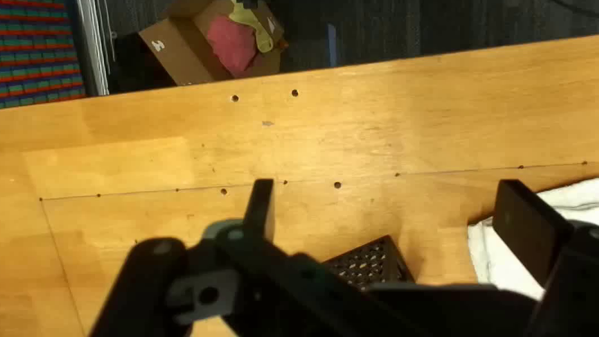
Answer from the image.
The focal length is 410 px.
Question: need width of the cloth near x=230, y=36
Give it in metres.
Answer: 0.19 m

